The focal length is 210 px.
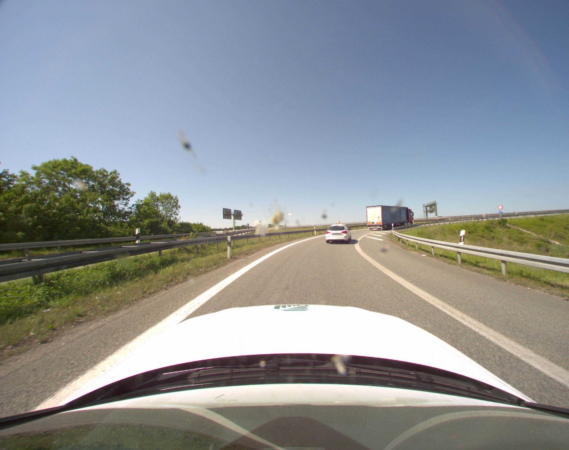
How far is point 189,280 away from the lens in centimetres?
605

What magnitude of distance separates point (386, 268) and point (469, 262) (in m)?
3.59

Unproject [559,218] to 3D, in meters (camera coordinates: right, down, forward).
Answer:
(59.47, -1.01, 46.71)

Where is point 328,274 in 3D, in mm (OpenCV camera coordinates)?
(1264, 1572, 6714)

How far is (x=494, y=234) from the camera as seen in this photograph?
39218 millimetres

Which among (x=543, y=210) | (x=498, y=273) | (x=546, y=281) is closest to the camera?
(x=546, y=281)

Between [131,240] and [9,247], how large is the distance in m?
8.55

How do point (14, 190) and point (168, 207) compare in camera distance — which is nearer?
point (14, 190)

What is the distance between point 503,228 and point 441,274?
52.7 m

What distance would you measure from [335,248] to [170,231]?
81.2 ft

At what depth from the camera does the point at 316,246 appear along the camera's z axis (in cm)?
1465

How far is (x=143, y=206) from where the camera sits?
29.7m

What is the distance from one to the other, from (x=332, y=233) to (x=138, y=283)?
1239cm

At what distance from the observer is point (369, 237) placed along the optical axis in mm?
22458

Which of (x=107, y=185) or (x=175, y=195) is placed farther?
(x=175, y=195)

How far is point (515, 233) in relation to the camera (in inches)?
1519

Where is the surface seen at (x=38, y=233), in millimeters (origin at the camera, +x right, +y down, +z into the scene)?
(-16778, 622, 14281)

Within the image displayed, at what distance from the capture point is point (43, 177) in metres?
21.0

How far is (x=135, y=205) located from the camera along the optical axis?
2904 cm

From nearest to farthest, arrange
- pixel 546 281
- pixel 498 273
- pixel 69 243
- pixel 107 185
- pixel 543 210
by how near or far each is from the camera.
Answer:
pixel 546 281
pixel 498 273
pixel 69 243
pixel 107 185
pixel 543 210

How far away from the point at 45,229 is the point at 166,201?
18627 mm

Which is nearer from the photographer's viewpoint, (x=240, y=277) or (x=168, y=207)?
(x=240, y=277)

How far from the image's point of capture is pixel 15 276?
13.1 ft
